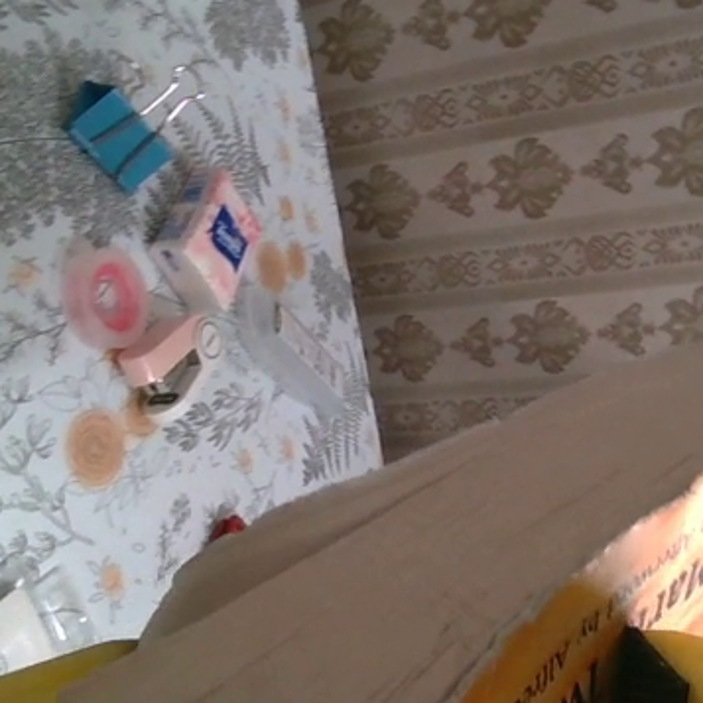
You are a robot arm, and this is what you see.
<question>If the pink tape roll at <105, 292> were removed, would the number of items to the right of the gripper, from the camera's view, go down?</question>
<answer>no</answer>
<question>With the camera turning rightward, would whatever is at the centre of the current view leave the shot later or earlier than the pink tape roll at <105, 292>?</question>
<answer>later</answer>
